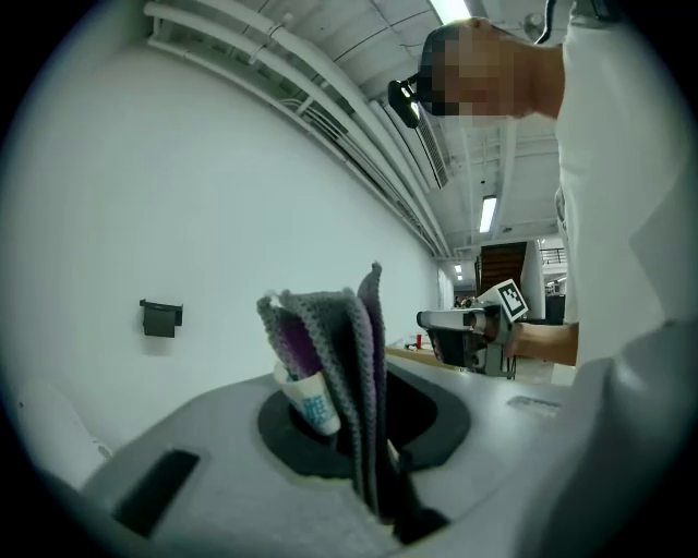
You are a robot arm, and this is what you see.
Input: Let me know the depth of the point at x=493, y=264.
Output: I'd estimate 323.0 centimeters.
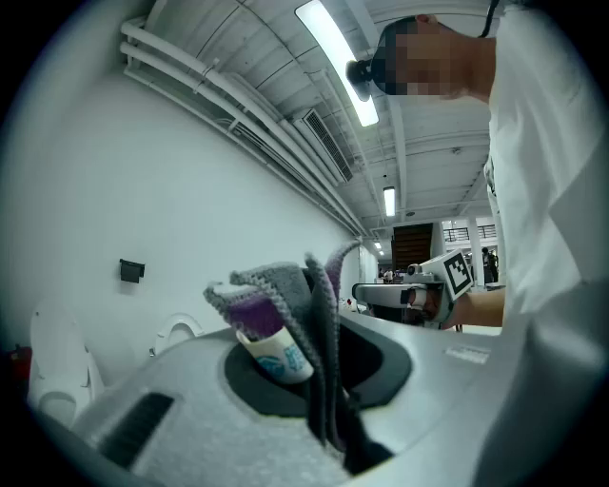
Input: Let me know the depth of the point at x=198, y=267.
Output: I'd estimate 102.0 centimeters.
